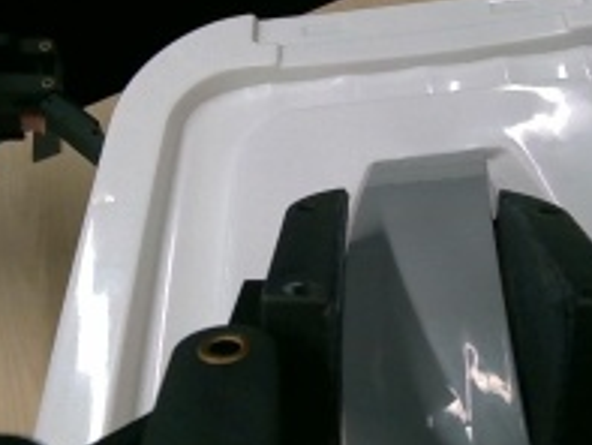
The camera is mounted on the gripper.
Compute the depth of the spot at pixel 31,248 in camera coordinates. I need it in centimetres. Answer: The depth is 44.9 cm.
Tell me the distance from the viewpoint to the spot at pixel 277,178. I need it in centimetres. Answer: 16.4 cm.
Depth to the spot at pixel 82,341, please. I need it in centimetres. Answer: Its depth is about 12.5 cm.
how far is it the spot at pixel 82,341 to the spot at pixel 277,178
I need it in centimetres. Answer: Roughly 6.2 cm in a straight line.
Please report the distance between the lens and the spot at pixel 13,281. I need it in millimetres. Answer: Roughly 437 mm.
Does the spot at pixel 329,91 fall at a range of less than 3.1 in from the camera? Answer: No.
